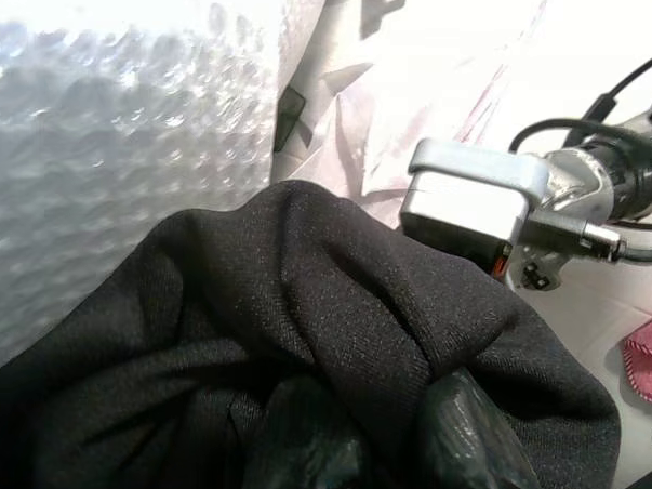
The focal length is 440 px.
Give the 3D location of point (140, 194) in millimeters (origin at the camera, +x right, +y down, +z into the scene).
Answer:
(-47, -13, 110)

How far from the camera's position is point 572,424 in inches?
3.26

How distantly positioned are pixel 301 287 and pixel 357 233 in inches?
0.51

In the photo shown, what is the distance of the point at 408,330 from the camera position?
66mm

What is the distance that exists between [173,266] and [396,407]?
0.160 ft

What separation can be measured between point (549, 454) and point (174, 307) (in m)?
0.075

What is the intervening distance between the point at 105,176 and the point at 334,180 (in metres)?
0.356

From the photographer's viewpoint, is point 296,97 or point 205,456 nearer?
point 205,456

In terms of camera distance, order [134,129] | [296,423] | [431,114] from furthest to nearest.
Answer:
[431,114], [134,129], [296,423]

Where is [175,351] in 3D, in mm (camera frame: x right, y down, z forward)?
(-28, 20, 80)

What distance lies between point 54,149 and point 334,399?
7.5cm

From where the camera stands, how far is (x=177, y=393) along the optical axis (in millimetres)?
79

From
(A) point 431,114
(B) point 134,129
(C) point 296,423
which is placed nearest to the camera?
(C) point 296,423

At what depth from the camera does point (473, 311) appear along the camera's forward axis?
7.3 cm

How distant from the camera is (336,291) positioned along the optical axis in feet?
0.226

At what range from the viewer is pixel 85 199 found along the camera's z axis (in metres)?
0.101

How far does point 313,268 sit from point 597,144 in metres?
0.234

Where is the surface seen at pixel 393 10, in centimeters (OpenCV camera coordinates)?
(5.9, -20.8, 38.8)

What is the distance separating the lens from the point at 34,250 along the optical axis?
100 millimetres

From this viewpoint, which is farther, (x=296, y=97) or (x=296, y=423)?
(x=296, y=97)

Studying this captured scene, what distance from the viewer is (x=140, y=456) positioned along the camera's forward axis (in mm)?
81

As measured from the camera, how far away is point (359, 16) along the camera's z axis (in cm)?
40.0

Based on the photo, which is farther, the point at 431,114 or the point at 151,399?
the point at 431,114
